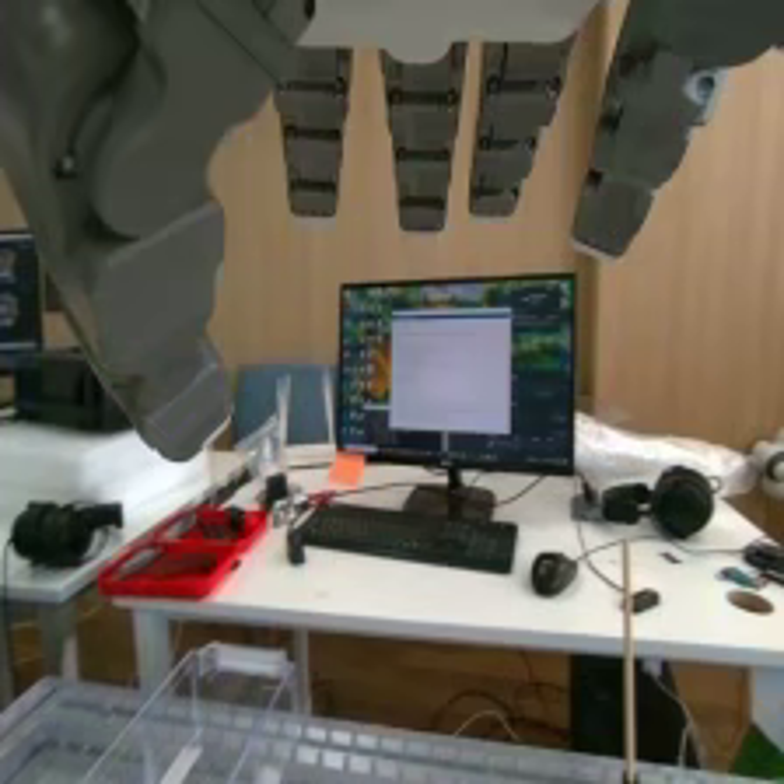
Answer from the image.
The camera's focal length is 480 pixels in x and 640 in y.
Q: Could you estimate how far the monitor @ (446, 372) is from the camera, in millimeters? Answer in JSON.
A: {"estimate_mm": 1082}
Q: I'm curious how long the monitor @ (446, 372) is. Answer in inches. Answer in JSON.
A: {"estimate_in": 20.6}
